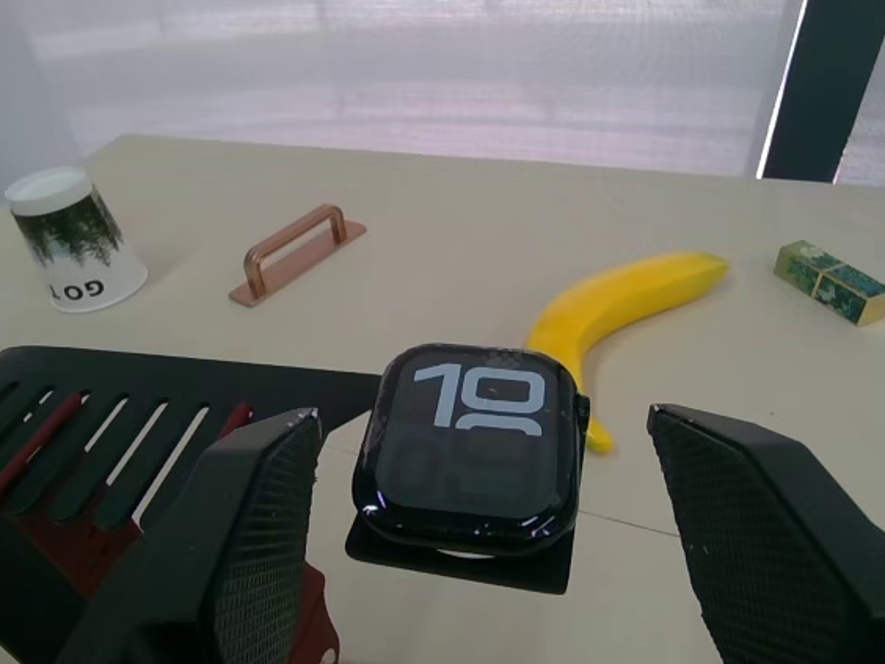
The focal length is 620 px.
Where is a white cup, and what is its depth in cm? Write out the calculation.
Position in the image: (74, 236)
Endpoints: (47, 169), (108, 307)
Size in the image = sqrt((108 - 47)^2 + (307 - 169)^2) = 151 px
Actual size ≈ 11.2 cm
Distance from the camera = focal length * actual size / size in the image = 620 * 11.2 / 151 = 46.0 cm
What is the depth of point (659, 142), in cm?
68.9
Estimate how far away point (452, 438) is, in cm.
10.1
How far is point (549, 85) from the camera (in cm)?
69.1
